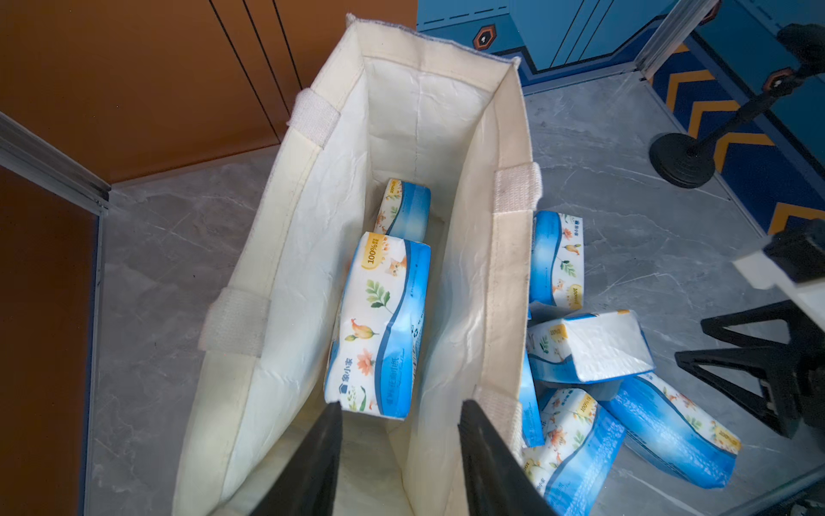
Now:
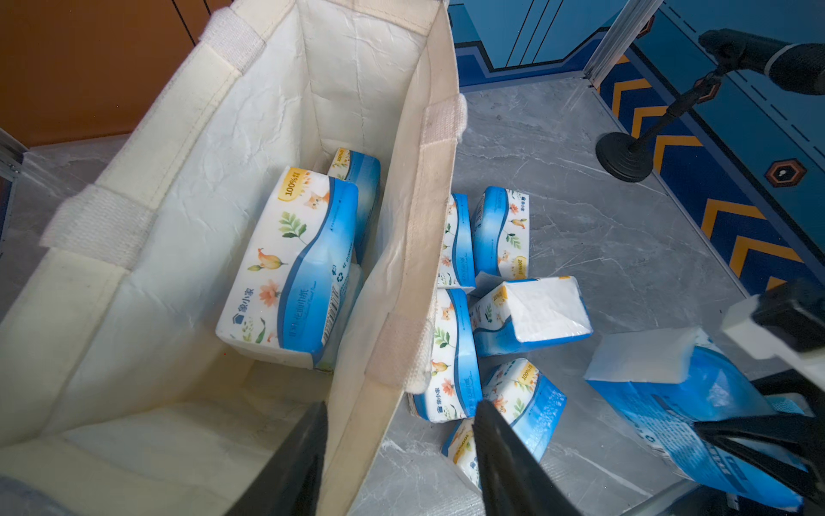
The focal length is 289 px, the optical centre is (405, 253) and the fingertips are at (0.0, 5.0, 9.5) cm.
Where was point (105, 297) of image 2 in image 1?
[245, 385]
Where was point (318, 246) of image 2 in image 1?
[402, 313]
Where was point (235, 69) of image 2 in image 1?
[317, 145]
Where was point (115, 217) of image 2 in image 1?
[245, 312]
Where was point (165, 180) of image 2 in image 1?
[273, 266]
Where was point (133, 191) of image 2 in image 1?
[253, 285]
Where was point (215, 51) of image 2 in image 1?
[301, 134]
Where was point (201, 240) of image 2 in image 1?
[301, 312]
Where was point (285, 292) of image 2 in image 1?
[378, 360]
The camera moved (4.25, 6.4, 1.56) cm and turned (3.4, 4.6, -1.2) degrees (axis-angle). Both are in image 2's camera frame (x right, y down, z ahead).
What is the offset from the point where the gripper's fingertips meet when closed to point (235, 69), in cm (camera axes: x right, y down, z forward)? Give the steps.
In image 1: (317, 145)
Lens distortion: small
Without the rotation = (317, 145) rotated by (-3.4, -4.6, 1.2) degrees = (295, 159)
Parallax in y = 159 − 69 = 90 px
Pixels from centre = 159 − 253 = -94 px
Depth = (focal length × move down − pixels from centre × move ahead) ÷ parallax = (289 × 6.4 − (-94) × 1.56) ÷ 90 = (1849.6 − (-146.64)) ÷ 90 = 1996.24 ÷ 90 = 22.2 cm
Right of the camera ≈ -13.0 cm
Down from the camera ≈ -13.3 cm
From the fingertips = (right, down, depth) − fingertips = (-13.0, -13.3, 22.2) − (0.0, 5.0, 9.5) = (-13.0, -18.3, 12.7) cm
If I closed now, would that point be between the fingertips? no
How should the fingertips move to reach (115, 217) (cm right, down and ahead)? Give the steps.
In image 1: (245, 312)
Lens distortion: small
Without the rotation = (245, 312) rotated by (-3.4, -4.6, 1.2) degrees = (209, 330)
Parallax in y = 330 − 217 = 113 px
Pixels from centre = 330 − 253 = 77 px
Depth = (focal length × move down − pixels from centre × move ahead) ÷ parallax = (289 × 6.4 − 77 × 1.56) ÷ 113 = (1849.6 − 120.12) ÷ 113 = 1729.48 ÷ 113 = 15.3 cm
Right of the camera = (x − centre x) × depth ÷ focal length = (115 − 405) × 15.3 ÷ 289 = -15.4 cm
Down from the camera = (y − centre y) × depth ÷ focal length = (217 − 253) × 15.3 ÷ 289 = -1.9 cm
From the fingertips = (right, down, depth) − fingertips = (-15.4, -1.9, 15.3) − (0.0, 5.0, 9.5) = (-15.4, -6.9, 5.8) cm
If I closed now, would that point be between the fingertips? no
